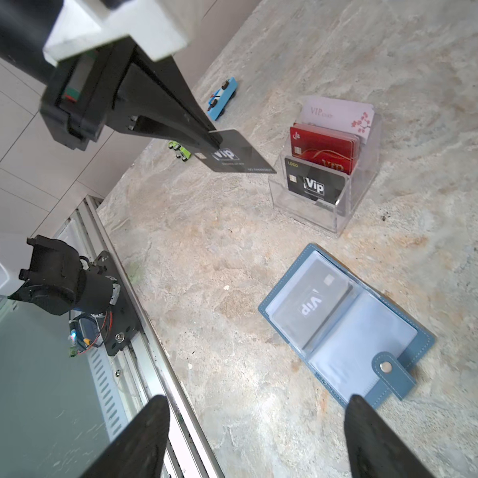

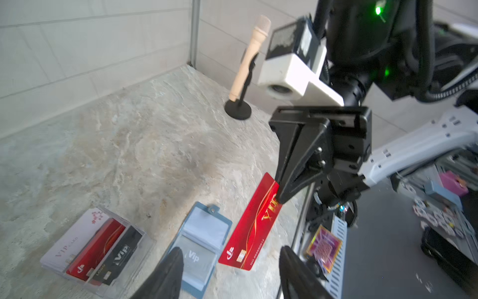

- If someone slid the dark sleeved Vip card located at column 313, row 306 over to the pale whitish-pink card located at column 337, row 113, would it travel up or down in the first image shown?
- up
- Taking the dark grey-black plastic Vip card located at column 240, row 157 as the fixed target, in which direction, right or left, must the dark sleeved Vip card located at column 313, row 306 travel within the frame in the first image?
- left
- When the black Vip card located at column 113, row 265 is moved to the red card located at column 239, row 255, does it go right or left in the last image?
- right
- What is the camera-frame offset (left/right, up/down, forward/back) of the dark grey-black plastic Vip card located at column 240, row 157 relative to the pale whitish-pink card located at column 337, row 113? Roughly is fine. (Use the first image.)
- 109 millimetres to the left / 77 millimetres down / 85 millimetres back
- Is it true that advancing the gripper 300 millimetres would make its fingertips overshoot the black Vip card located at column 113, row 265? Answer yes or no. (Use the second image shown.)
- yes
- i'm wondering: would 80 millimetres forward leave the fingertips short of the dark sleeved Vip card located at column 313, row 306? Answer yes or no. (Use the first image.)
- yes
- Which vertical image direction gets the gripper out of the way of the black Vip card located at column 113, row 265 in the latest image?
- up
